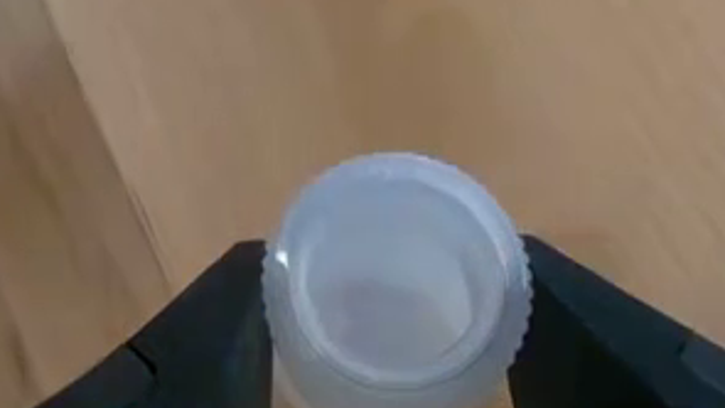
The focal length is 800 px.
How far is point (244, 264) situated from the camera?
9.7 centimetres

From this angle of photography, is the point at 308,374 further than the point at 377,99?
No

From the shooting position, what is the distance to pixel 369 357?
0.310ft

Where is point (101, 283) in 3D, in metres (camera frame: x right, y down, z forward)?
(-0.099, 0.030, 0.300)

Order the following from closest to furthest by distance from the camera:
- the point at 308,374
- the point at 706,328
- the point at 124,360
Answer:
the point at 124,360, the point at 308,374, the point at 706,328

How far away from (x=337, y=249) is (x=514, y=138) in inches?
3.02

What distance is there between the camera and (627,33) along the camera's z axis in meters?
0.169

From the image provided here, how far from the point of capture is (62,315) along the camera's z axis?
296 millimetres

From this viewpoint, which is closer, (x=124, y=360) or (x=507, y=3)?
(x=124, y=360)

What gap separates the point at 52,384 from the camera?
0.954ft

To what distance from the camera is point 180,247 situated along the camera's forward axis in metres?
0.153

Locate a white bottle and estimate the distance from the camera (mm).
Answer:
[394, 296], 95 mm

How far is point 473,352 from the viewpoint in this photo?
93mm

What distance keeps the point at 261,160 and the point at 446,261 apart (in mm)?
71

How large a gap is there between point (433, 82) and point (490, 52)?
0.55 inches

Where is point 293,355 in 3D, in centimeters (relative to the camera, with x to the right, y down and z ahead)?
(-0.8, 1.8, 9.5)

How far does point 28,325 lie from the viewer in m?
0.294

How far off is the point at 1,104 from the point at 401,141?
217 mm
